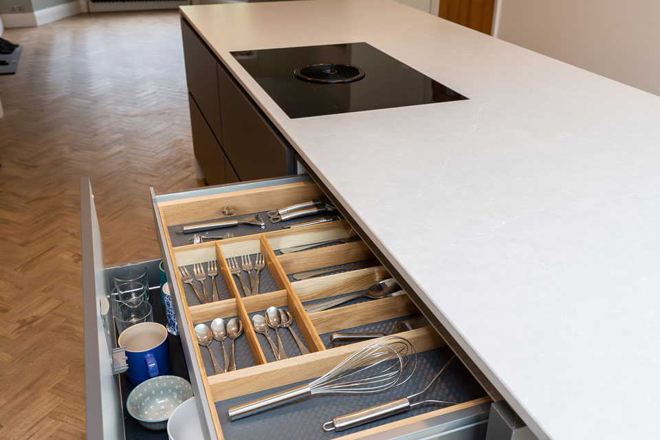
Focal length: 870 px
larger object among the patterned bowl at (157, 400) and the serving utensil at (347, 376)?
the serving utensil

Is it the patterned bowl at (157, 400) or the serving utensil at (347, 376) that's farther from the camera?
the patterned bowl

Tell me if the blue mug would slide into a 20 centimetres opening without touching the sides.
yep

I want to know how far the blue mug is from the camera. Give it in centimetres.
154 centimetres

